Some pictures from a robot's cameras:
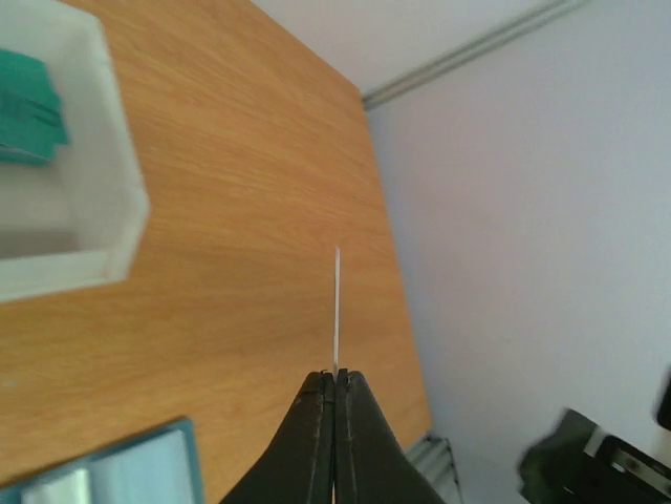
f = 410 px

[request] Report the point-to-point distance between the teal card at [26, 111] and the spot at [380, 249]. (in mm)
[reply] approx. 580 millimetres
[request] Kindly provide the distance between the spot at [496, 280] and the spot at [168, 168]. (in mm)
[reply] approx. 595 millimetres
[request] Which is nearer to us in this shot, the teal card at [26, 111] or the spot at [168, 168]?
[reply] the teal card at [26, 111]
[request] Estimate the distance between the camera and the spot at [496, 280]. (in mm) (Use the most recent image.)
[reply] approx. 750 millimetres
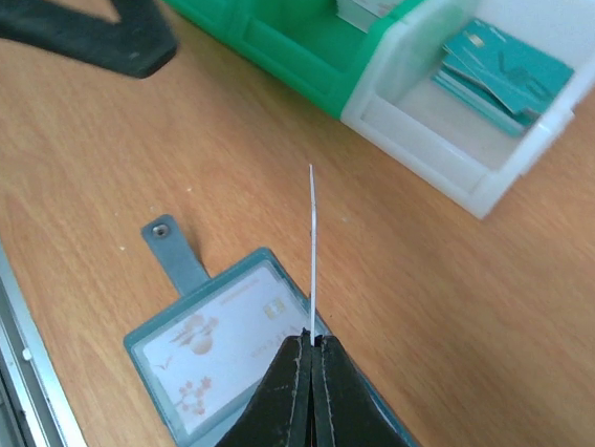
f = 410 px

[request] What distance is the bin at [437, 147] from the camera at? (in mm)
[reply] approx. 262 millimetres
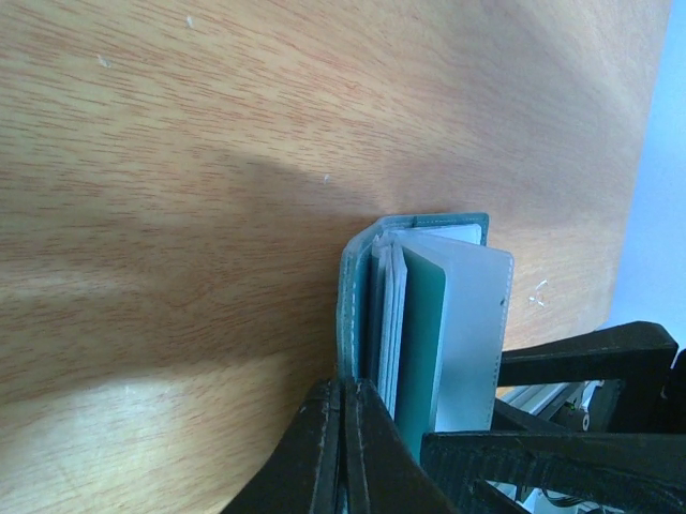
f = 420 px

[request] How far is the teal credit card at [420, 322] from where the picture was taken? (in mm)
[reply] approx. 117 millimetres
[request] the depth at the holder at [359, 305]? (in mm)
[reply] approx. 111 millimetres
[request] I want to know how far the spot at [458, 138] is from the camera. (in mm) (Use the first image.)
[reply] approx. 812 millimetres
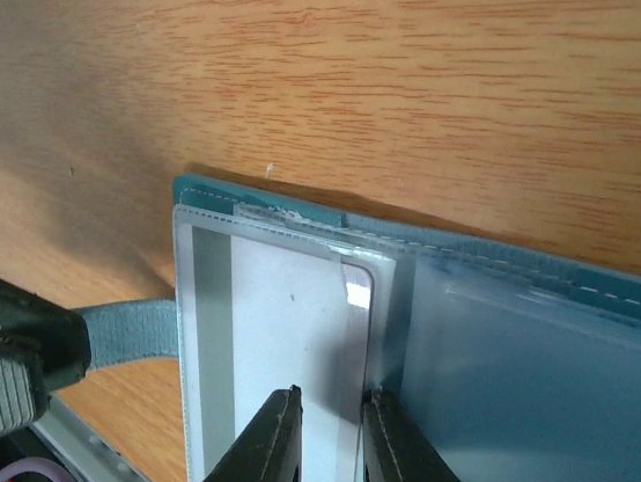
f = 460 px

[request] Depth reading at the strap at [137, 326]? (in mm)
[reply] approx. 122 millimetres
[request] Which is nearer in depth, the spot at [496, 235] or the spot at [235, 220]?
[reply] the spot at [496, 235]
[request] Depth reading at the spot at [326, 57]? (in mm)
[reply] approx. 92 millimetres
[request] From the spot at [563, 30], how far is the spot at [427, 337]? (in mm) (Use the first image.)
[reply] approx. 610 millimetres
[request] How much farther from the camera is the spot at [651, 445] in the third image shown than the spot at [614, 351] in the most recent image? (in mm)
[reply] 33 millimetres
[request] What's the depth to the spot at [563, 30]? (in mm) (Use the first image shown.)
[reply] approx. 721 millimetres
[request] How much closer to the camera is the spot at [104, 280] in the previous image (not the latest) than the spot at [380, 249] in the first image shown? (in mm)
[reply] 670 millimetres
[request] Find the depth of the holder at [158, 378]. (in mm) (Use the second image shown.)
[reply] approx. 234 millimetres
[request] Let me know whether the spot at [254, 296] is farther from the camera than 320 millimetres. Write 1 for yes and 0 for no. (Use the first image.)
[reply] 1
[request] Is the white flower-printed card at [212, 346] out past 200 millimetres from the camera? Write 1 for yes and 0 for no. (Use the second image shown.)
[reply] 1
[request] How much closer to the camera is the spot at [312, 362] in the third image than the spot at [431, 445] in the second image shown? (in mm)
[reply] 72 millimetres
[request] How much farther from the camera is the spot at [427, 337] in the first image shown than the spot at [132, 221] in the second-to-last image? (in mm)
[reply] 710 millimetres
